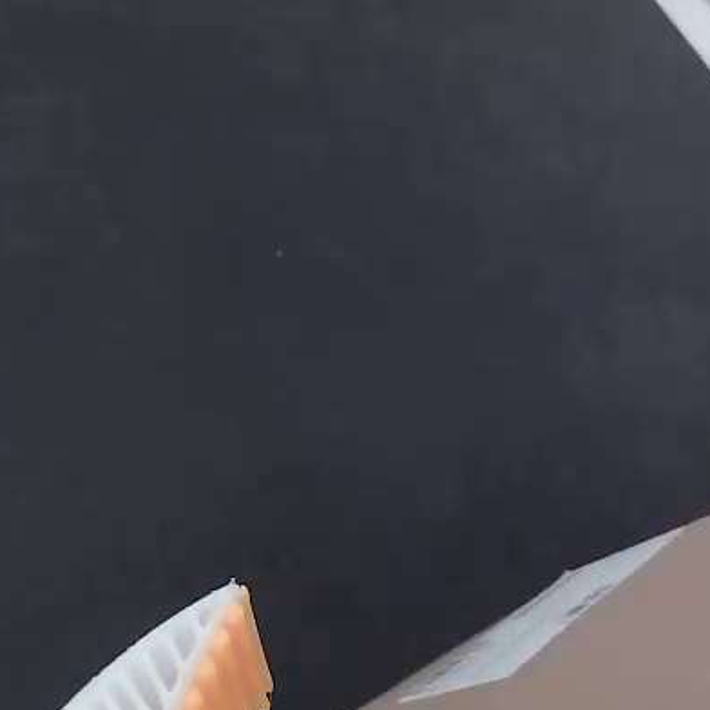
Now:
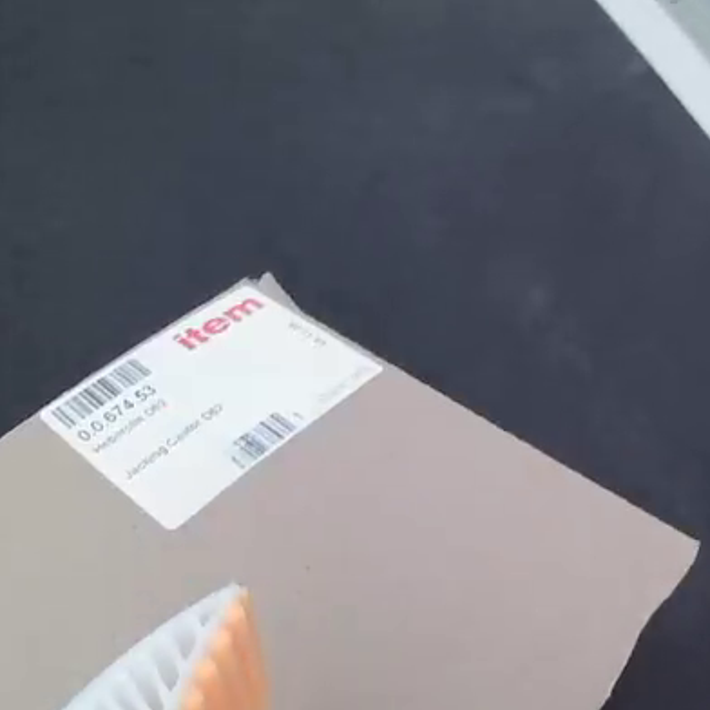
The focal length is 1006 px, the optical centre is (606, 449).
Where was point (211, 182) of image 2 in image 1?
[472, 393]
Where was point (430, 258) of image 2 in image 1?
[671, 482]
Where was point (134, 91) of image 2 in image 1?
[389, 283]
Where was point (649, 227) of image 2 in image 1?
out of view
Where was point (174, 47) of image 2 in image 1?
[424, 235]
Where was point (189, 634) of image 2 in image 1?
on the gripper
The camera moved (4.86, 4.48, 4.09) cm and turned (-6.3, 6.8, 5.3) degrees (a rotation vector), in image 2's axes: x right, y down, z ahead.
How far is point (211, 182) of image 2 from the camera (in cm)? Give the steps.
Same point in image 1: (472, 393)
Lens distortion: too large to triangulate
Estimated depth ≈ 34.9 cm
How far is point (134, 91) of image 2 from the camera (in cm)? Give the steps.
Same point in image 1: (389, 283)
Lens distortion: too large to triangulate
Estimated depth ≈ 34.4 cm
